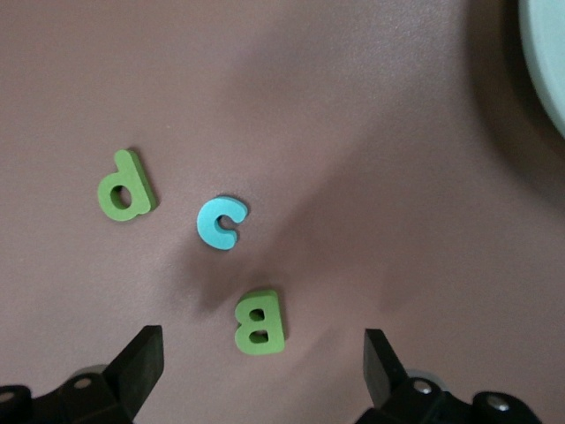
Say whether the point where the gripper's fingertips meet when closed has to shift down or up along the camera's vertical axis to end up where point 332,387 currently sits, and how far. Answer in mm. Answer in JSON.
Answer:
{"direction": "down", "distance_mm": 30}

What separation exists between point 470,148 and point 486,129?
0.038 ft

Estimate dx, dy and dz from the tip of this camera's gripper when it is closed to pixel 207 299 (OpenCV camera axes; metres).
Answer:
(-0.030, -0.018, 0.014)

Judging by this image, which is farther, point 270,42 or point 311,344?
point 311,344

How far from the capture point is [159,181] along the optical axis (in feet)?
0.560

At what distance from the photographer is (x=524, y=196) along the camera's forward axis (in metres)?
0.167

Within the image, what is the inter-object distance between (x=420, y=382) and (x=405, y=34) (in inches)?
5.77

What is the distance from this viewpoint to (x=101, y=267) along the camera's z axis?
0.178m

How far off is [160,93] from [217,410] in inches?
6.68

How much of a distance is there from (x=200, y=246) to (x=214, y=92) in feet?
0.251

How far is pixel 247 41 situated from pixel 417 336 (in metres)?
0.170

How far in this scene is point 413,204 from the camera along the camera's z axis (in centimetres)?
16.9

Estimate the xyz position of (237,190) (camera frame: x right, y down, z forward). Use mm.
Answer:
(-24, -13, 170)

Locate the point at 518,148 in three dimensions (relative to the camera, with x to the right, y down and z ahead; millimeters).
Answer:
(113, -32, 164)

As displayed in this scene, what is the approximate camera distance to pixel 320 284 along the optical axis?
17.6 cm

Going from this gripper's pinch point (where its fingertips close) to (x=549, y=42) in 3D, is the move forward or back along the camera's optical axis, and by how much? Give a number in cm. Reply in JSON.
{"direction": "back", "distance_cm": 2.5}

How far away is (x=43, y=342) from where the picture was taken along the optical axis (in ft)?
0.604

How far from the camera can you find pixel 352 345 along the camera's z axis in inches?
7.08

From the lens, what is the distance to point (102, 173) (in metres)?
0.171

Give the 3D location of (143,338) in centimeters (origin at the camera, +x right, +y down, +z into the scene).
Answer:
(-5.6, 4.9, 13.5)

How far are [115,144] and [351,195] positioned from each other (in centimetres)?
12.0

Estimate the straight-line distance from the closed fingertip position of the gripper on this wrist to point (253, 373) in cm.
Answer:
3.0

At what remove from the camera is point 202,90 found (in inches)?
6.46
